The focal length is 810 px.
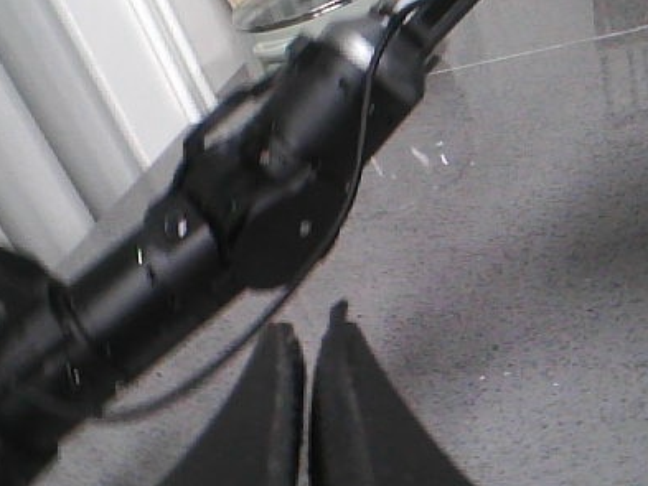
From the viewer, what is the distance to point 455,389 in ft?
1.771

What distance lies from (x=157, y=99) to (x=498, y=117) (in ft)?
1.593

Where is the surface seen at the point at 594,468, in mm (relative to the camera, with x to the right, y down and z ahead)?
(144, 119, 457)

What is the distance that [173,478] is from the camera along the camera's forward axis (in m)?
0.077

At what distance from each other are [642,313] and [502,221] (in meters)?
0.159

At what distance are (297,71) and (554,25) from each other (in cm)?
68.1

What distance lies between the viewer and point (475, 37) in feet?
3.288

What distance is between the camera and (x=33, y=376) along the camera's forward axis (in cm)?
34.7

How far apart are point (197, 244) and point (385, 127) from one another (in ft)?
0.308

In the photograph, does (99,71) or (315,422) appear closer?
(315,422)

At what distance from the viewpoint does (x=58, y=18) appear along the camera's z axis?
0.942 meters

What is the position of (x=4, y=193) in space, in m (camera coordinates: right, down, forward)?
(-0.345, -0.053, 0.874)

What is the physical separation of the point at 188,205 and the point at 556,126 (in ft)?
1.644

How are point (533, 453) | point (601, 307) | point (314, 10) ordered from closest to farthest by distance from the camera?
1. point (533, 453)
2. point (601, 307)
3. point (314, 10)

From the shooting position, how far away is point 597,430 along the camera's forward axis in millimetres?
475

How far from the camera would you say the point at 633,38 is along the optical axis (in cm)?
84.7

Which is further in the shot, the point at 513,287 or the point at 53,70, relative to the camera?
the point at 53,70

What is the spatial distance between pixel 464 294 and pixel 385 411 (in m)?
0.534

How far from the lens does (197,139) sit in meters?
0.381

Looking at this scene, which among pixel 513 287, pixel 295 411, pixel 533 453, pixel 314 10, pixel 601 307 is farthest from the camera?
pixel 314 10

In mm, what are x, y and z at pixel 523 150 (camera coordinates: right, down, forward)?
(183, -85, 745)

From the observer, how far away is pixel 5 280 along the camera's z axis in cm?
34.6
